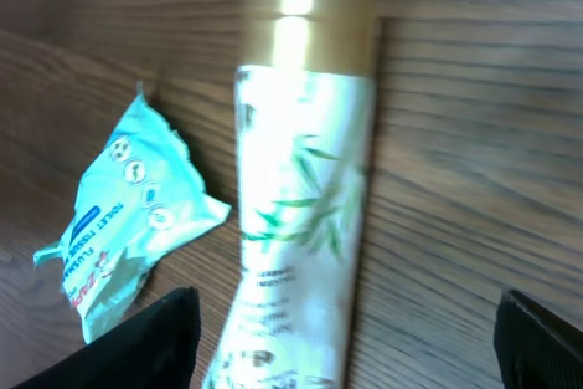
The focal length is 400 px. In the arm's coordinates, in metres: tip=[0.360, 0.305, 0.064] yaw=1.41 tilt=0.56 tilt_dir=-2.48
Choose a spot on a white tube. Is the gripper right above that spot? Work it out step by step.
White tube: at (304, 82)
Spot straight below the gripper: (421, 241)
Error right in the image: about -0.028 m
Error up in the image: about 0.058 m
Image right, in the arm's axes = (cos(yaw), sin(yaw)) = (cos(1.41), sin(1.41)) = (0.160, 0.987)
Image up, in the arm's axes = (-sin(yaw), cos(yaw)) = (-0.987, 0.160)
Move = error right * image right + error up * image up = -0.028 * (0.160, 0.987) + 0.058 * (-0.987, 0.160) = (-0.062, -0.018) m
Goal = tip + move = (0.360, 0.305) + (-0.062, -0.018) = (0.298, 0.287) m
Length of the move = sqrt((-0.062)^2 + (-0.018)^2) = 0.065 m
Lined up (within 0.02 m)? 0.065 >= 0.02, so no
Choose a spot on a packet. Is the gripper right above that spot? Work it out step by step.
Packet: at (144, 208)
Spot straight below the gripper: (421, 241)
Error right in the image: about -0.130 m
Error up in the image: about 0.006 m
Image right, in the arm's axes = (cos(yaw), sin(yaw)) = (cos(1.41), sin(1.41)) = (0.160, 0.987)
Image up, in the arm's axes = (-sin(yaw), cos(yaw)) = (-0.987, 0.160)
Move = error right * image right + error up * image up = -0.130 * (0.160, 0.987) + 0.006 * (-0.987, 0.160) = (-0.027, -0.127) m
Goal = tip + move = (0.360, 0.305) + (-0.027, -0.127) = (0.333, 0.178) m
Length of the move = sqrt((-0.027)^2 + (-0.127)^2) = 0.130 m
Lined up (within 0.02 m)? 0.130 >= 0.02, so no
